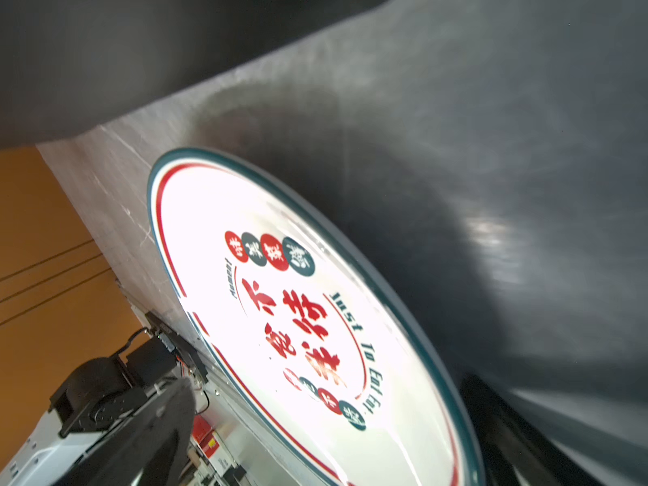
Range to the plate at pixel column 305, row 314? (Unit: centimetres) 13.6 cm
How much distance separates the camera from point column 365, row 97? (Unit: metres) 0.071 m
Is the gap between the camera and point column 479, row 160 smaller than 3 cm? no
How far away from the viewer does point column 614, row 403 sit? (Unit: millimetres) 68 mm
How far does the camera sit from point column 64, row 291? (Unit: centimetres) 60.9 cm
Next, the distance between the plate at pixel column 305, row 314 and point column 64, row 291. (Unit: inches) 28.9 in
